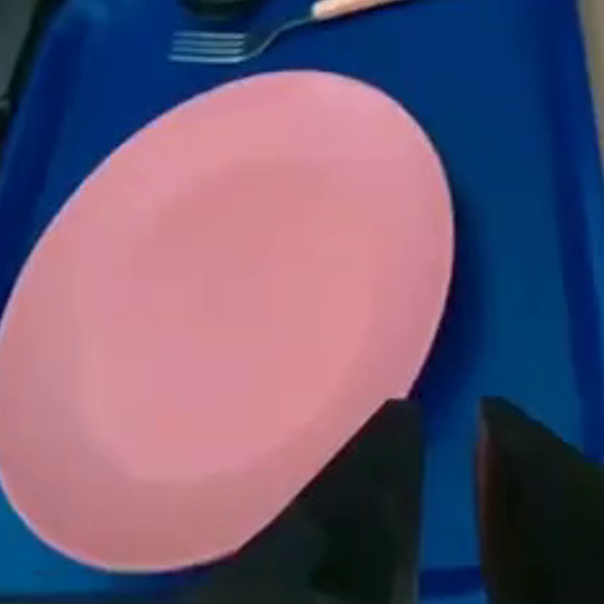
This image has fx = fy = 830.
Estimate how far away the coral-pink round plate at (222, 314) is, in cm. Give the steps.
Actual span ≈ 25.4 cm
Opposite edges: (12, 506), (418, 123)
Span in pixels = √((418 − 12)² + (506 − 123)²) = 558 px
Depth = focal length × actual span / span in pixels = 830 × 25.4 / 558 = 37.8 cm
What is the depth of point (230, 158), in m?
0.45
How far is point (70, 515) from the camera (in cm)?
36.8
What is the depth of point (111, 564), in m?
0.34
